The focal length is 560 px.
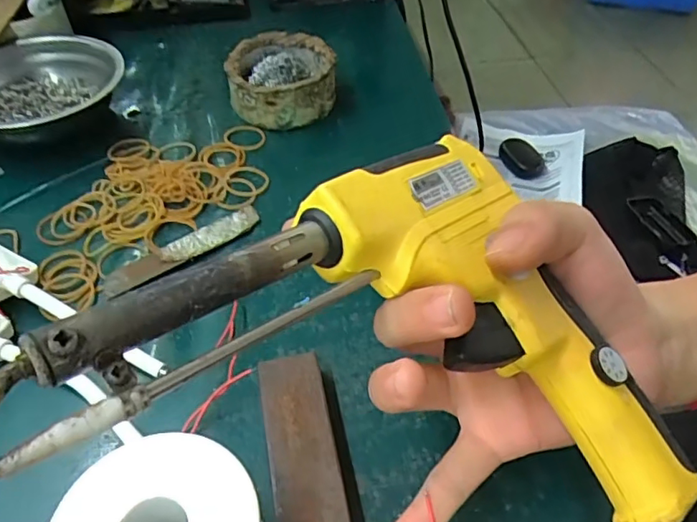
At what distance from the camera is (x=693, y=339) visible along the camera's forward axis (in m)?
0.232

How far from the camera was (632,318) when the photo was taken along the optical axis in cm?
20.9

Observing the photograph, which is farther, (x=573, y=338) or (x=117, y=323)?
(x=573, y=338)

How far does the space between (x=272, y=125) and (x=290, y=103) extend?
0.026 m

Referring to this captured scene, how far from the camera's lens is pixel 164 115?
45.3 centimetres

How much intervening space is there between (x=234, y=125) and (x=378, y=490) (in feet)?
0.990

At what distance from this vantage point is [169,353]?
0.297 m

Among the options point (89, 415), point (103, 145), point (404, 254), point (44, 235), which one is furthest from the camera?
point (103, 145)

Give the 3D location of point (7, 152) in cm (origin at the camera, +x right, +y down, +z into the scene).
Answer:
(-24.5, -7.8, 40.2)

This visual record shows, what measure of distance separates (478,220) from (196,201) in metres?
0.225

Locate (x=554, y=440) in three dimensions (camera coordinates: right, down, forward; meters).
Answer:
(0.077, 0.067, 0.209)

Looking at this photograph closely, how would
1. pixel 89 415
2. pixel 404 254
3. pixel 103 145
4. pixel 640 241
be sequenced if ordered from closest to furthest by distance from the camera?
pixel 89 415 < pixel 404 254 < pixel 103 145 < pixel 640 241

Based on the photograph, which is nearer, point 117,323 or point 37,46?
point 117,323

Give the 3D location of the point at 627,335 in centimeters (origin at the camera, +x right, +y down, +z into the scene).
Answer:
(10.5, 2.8, 21.0)

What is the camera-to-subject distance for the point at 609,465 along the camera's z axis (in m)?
0.180

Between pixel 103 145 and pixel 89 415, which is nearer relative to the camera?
pixel 89 415

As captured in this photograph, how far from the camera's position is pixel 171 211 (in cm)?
36.0

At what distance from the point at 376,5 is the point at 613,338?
0.475 meters

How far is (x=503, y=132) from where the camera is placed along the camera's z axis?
0.995 metres

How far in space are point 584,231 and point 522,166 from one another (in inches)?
30.60

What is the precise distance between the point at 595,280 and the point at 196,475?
0.509ft

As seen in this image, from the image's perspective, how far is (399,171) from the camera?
187 mm

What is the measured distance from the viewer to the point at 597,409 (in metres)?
0.183
